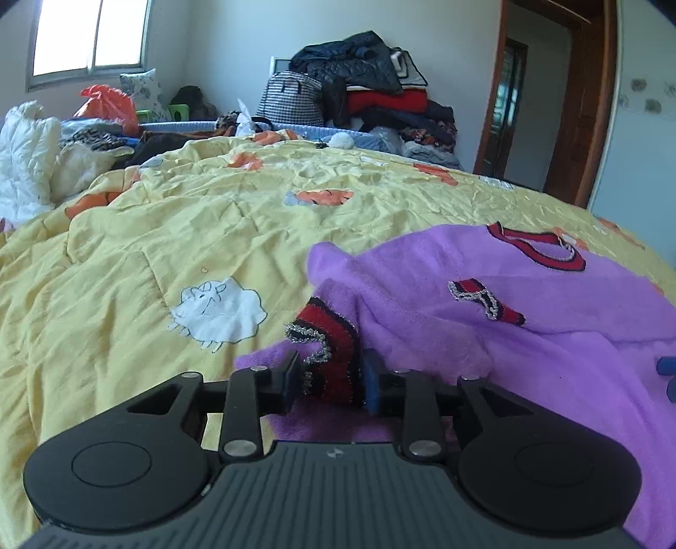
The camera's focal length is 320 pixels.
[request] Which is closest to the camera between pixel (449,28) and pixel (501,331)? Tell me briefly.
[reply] Depth-wise, of pixel (449,28) and pixel (501,331), the nearer is pixel (501,331).
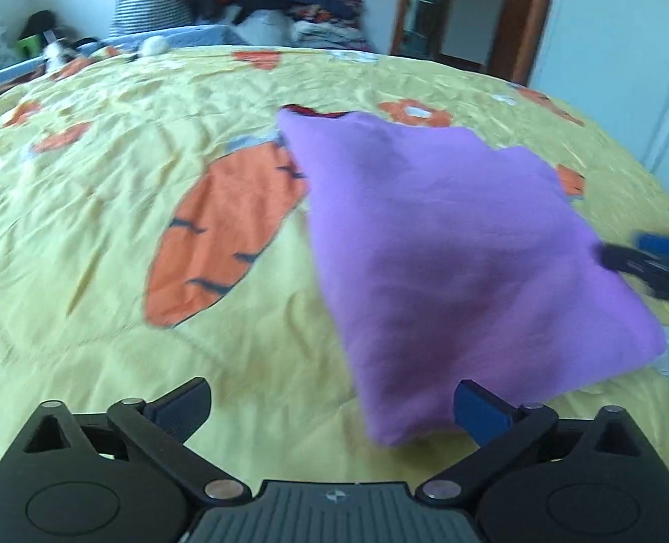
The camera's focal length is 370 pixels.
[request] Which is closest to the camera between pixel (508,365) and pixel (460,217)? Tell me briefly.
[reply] Depth-wise, of pixel (508,365) and pixel (460,217), the nearer is pixel (508,365).
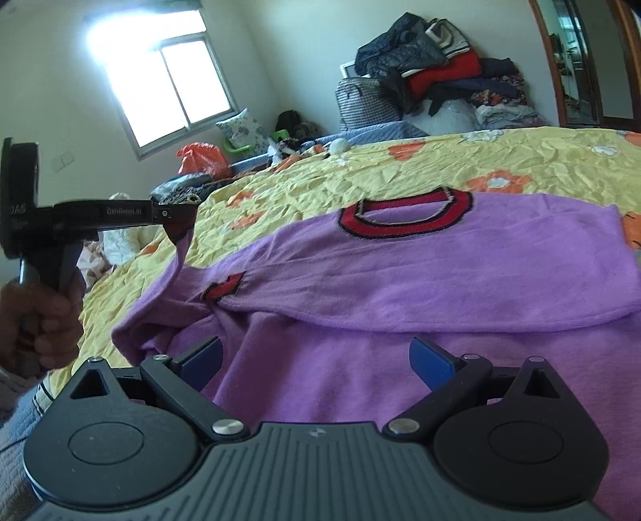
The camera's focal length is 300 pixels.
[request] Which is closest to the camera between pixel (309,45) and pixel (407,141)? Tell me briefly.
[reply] Depth-wise, of pixel (309,45) and pixel (407,141), the nearer is pixel (407,141).
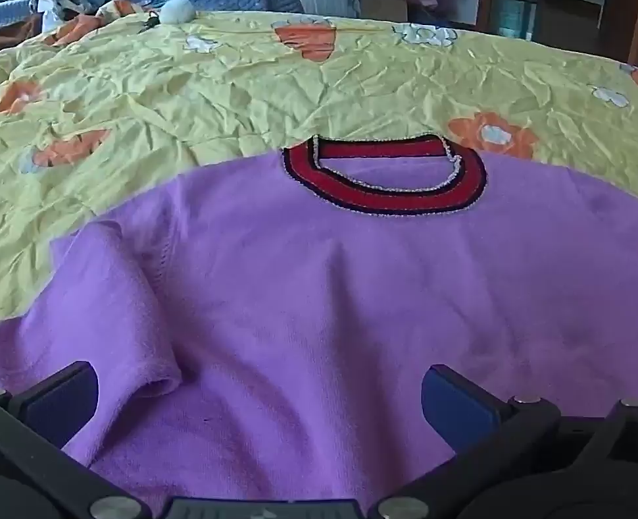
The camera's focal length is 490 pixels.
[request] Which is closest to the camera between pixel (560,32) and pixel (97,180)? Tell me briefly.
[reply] Depth-wise, of pixel (560,32) and pixel (97,180), the nearer is pixel (97,180).
